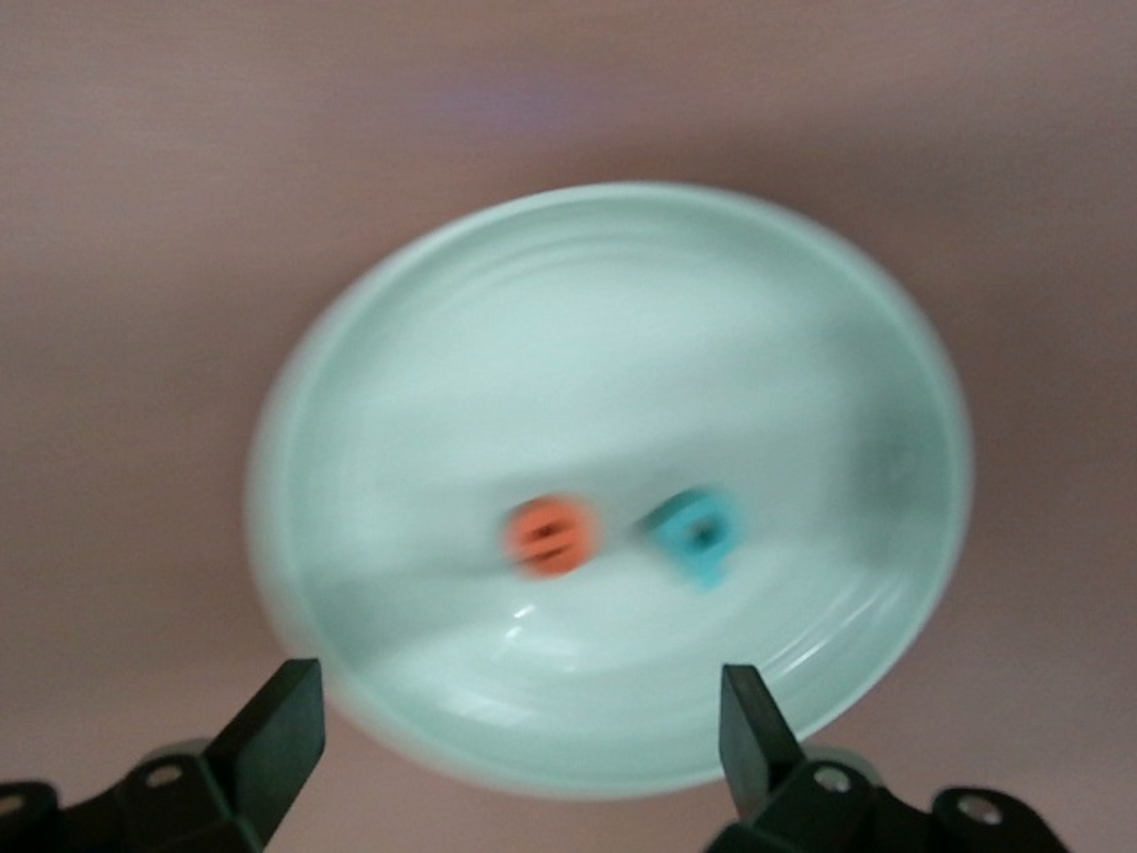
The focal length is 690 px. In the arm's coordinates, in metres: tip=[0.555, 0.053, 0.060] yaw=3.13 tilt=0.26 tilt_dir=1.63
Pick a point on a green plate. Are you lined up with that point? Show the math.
Green plate: at (427, 374)
Spot straight below the gripper: (532, 558)
Offset right in the picture ~ -0.028 m
Offset up in the picture ~ 0.060 m
Picture right, in the arm's axes = (cos(yaw), sin(yaw)) = (cos(3.13), sin(3.13)) = (-1.000, 0.012)
Picture up, in the arm's axes = (-sin(yaw), cos(yaw)) = (-0.012, -1.000)
Move = offset right * picture right + offset up * picture up = -0.028 * (-1.000, 0.012) + 0.060 * (-0.012, -1.000) = (0.027, -0.060) m
Target = tip + move = (0.555, 0.053) + (0.027, -0.060) = (0.582, -0.007) m
Length of the move = sqrt(0.027**2 + (-0.060)**2) = 0.066 m
Lined up (within 0.02 m)? 0.066 >= 0.02, so no
